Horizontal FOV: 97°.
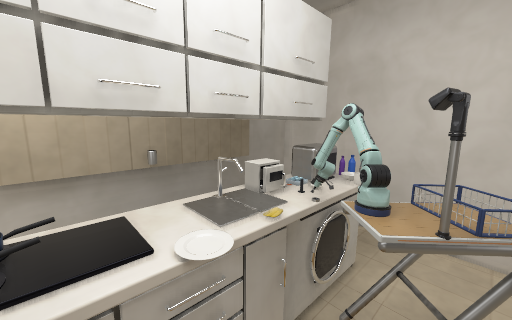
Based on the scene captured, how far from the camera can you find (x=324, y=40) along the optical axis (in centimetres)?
218.5

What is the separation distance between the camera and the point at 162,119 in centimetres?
246.4

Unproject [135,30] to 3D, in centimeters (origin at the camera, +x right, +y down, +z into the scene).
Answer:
(-57.9, -62.3, 109.3)

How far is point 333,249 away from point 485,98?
81.60 inches

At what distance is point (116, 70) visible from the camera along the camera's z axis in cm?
106.1

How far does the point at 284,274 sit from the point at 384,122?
2.368m

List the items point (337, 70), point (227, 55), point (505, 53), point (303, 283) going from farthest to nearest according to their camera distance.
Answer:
1. point (337, 70)
2. point (505, 53)
3. point (303, 283)
4. point (227, 55)

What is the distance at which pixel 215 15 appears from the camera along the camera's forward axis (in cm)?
136.9

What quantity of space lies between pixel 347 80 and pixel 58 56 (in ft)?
10.128

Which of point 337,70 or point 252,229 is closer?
point 252,229

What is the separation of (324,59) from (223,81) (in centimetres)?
125.8

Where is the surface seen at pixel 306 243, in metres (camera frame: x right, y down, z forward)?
(0.361, 0.597, 1.626)

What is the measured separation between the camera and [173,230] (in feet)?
3.665

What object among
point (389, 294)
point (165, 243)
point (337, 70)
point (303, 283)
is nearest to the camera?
point (165, 243)

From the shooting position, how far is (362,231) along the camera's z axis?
3.044 metres

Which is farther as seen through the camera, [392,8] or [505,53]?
[392,8]

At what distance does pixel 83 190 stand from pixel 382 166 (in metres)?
2.463

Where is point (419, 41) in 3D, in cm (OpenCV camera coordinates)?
(180.2, -130.6, 250.5)

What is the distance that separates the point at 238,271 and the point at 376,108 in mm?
2678

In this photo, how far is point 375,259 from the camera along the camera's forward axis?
2424 millimetres

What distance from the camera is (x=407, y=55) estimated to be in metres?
2.597

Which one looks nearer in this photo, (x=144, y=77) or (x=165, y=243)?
(x=165, y=243)

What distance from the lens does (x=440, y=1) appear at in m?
2.345
